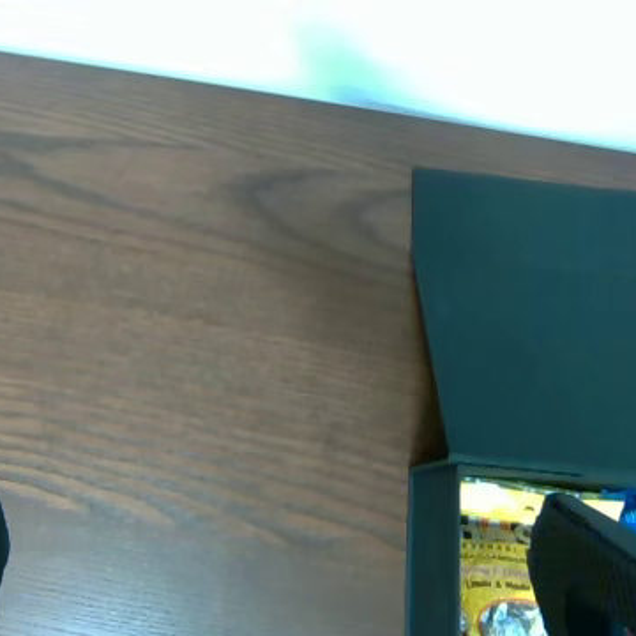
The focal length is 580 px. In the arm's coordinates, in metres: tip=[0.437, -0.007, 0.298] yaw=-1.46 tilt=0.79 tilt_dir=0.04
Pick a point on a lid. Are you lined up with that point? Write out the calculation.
Lid: pixel (587, 398)
Going straight down, the gripper lands at: (230, 517)
Offset right in the image: about 0.224 m
Offset up in the image: about 0.073 m
Image right, in the arm's axes = (cos(yaw), sin(yaw)) = (cos(-1.46), sin(-1.46)) = (0.111, -0.994)
Image up, in the arm's axes = (-sin(yaw), cos(yaw)) = (0.994, 0.111)
Move = offset right * image right + offset up * image up = 0.224 * (0.111, -0.994) + 0.073 * (0.994, 0.111) = (0.097, -0.215) m
New position = tip + move = (0.437, -0.007) + (0.097, -0.215) = (0.534, -0.222) m
Distance to move = sqrt(0.097^2 + (-0.215)^2) = 0.236 m
Lined up (within 0.02 m)? 0.236 >= 0.02, so no
